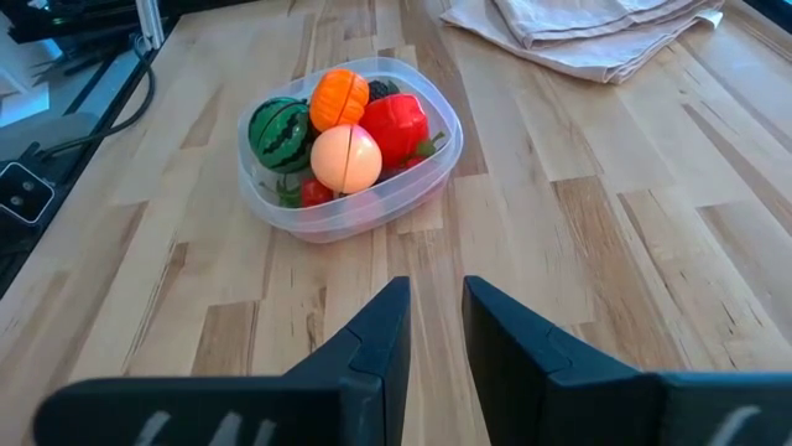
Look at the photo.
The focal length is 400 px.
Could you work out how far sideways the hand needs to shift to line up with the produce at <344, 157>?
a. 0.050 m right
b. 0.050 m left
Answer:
b
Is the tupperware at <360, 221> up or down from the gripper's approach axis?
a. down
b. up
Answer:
a
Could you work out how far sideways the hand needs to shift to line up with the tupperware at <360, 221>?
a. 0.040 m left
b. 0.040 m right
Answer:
a
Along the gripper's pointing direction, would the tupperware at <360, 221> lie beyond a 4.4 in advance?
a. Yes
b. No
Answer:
a
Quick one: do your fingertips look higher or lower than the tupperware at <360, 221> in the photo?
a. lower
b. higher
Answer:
a
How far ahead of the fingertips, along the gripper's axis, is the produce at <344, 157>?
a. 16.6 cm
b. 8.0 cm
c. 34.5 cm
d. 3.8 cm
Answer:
a
